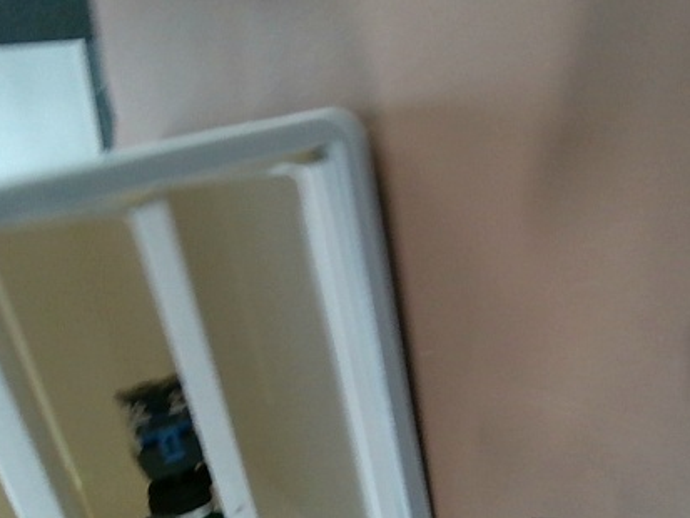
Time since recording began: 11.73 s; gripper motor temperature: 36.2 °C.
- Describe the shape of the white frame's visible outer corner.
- Rounded
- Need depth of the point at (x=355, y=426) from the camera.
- 0.295 m
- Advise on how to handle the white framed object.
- Hold it steadily by its outer rim and avoid pressing on the thin bars inside.
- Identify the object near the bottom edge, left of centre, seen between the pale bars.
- A dark object with a blue part
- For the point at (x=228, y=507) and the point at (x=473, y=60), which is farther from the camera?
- the point at (x=228, y=507)
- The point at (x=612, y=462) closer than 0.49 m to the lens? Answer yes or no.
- yes
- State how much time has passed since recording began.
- 11.73 s have passed since recording began.
